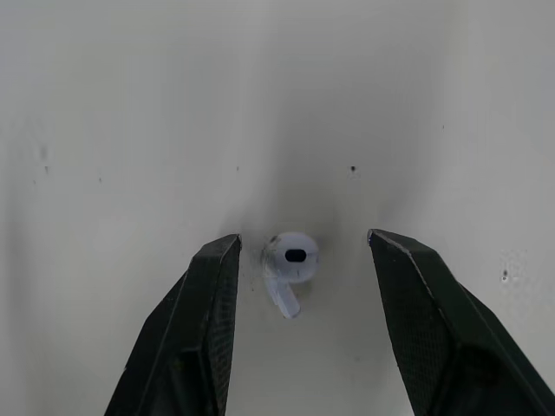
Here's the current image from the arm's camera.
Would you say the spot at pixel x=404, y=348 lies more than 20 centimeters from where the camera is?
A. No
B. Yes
A. No
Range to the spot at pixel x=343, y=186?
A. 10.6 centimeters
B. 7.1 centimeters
A. 10.6 centimeters
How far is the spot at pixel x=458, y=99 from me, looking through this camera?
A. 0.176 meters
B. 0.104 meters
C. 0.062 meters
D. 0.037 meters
B. 0.104 meters
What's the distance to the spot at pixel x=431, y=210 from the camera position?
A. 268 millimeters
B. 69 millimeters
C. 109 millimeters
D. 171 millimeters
C. 109 millimeters
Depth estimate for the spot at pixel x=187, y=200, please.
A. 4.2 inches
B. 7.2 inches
A. 4.2 inches
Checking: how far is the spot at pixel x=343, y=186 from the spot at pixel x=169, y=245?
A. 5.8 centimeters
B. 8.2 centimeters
A. 5.8 centimeters
